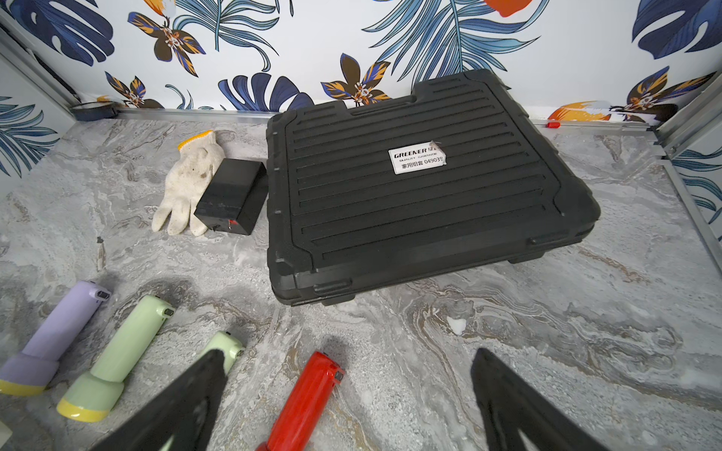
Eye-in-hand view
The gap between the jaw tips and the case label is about 269 mm.
